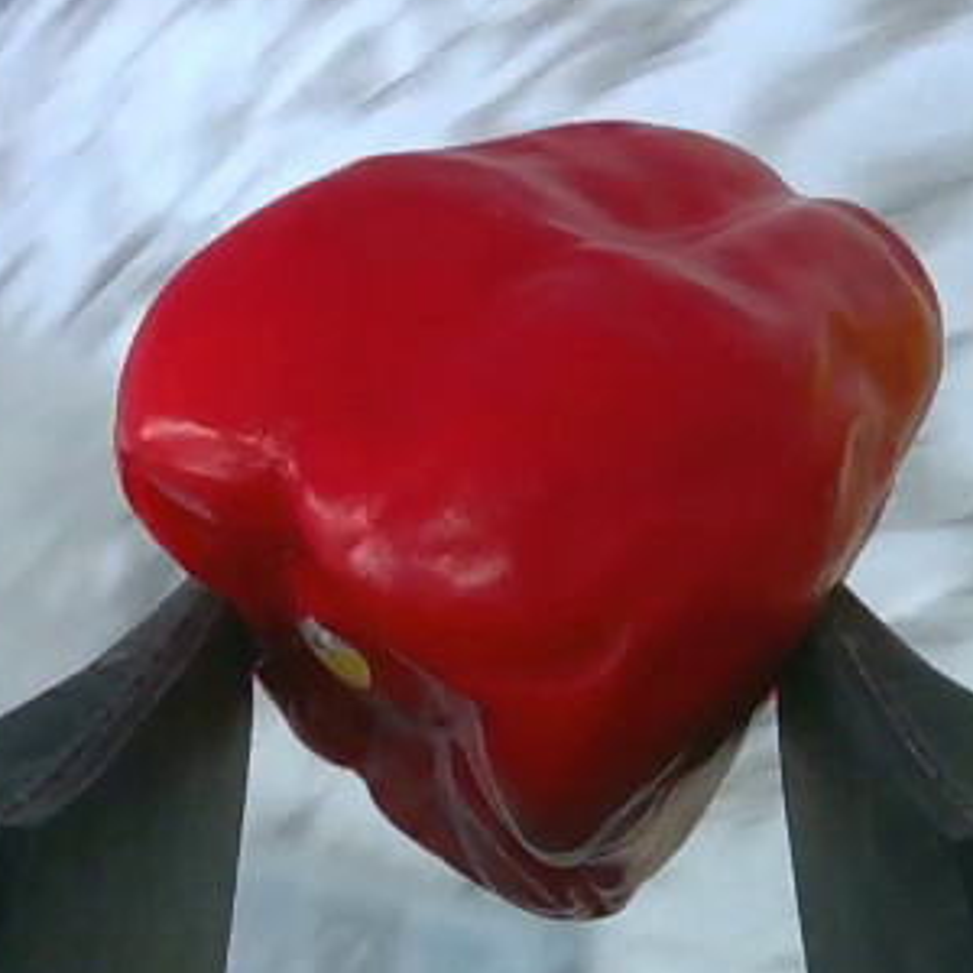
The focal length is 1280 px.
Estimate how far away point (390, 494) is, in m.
0.101
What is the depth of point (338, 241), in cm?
11.4
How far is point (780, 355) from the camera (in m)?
0.109
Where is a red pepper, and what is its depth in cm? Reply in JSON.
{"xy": [527, 429], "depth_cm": 10.1}
